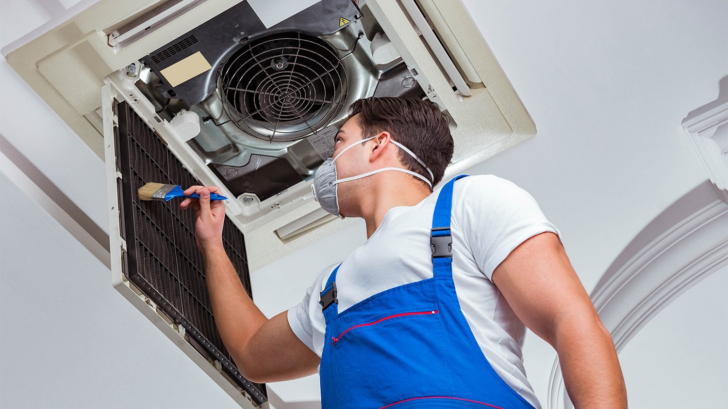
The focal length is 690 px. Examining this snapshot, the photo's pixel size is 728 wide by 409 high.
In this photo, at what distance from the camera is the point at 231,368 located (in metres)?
1.94

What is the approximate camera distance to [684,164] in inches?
93.6

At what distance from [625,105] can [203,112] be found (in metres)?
1.40

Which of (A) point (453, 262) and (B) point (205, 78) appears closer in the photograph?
(A) point (453, 262)

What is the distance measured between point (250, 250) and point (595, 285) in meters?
1.26

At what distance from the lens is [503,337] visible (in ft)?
4.46

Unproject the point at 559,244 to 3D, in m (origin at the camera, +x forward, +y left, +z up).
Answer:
(1.30, -0.37, -0.08)

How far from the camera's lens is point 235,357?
1.91m

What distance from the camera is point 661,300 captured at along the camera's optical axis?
102 inches

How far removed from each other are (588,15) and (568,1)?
86 mm

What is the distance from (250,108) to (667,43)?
1.38 m

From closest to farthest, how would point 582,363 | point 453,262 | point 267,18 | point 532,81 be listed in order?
point 582,363, point 453,262, point 267,18, point 532,81

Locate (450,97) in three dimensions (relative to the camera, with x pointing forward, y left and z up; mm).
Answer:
(2207, -275, 343)

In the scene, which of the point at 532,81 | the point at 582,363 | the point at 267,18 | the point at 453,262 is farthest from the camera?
the point at 532,81

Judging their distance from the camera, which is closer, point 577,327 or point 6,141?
point 577,327

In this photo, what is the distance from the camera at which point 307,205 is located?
2.40 meters

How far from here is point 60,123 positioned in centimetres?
209

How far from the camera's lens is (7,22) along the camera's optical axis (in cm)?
201

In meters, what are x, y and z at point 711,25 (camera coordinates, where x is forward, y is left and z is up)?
(2.25, -1.13, 0.58)

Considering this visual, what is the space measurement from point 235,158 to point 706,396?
228 centimetres

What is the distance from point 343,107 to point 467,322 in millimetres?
1119

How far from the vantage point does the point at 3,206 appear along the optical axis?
2.25m
